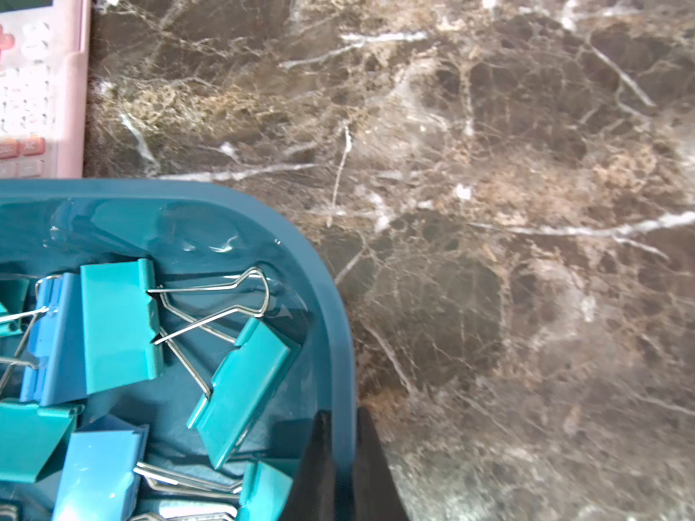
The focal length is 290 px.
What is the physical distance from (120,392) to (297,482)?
119 millimetres

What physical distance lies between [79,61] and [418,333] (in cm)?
22.2

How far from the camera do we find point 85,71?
156mm

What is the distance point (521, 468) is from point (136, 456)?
0.167m

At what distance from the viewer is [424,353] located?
0.139 m

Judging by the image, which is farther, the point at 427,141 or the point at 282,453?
the point at 427,141

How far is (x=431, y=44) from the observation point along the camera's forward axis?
0.163m

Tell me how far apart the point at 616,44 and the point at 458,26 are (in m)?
0.084

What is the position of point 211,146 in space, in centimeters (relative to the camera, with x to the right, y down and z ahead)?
(-7.3, -5.7, 15.4)

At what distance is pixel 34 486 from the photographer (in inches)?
5.02

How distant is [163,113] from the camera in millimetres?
157

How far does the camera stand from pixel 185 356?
13.5 centimetres

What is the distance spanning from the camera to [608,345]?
5.53 inches

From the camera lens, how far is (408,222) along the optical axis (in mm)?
149

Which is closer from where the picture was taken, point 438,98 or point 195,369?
point 195,369

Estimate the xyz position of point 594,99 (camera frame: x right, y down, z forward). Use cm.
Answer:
(12.9, -7.9, 15.9)

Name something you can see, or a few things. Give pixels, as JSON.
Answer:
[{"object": "storage box", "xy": [193, 189]}]
